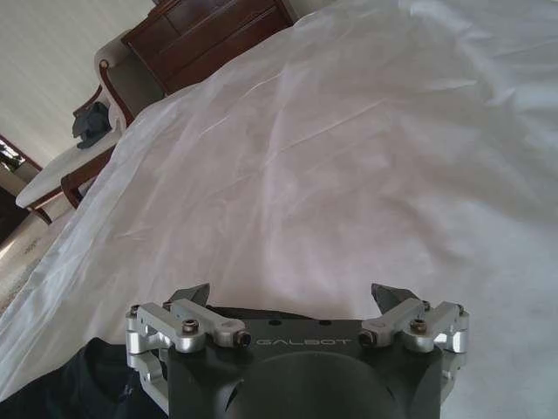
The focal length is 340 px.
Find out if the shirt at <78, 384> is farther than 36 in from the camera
nope

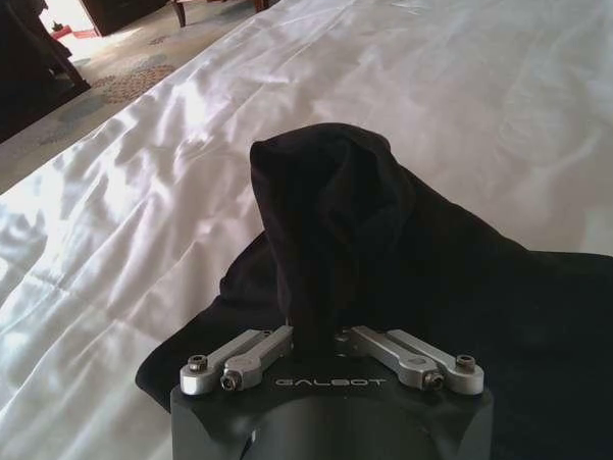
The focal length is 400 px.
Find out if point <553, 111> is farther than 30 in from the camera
nope

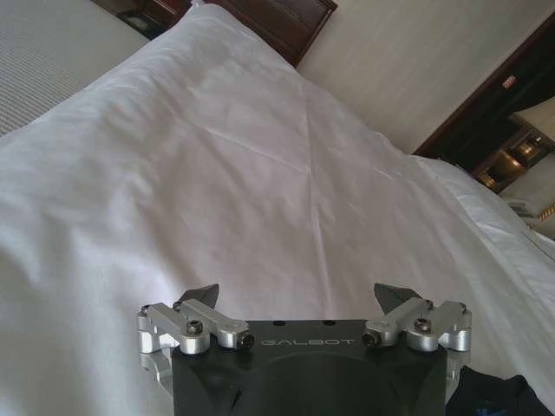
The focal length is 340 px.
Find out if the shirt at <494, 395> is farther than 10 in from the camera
yep

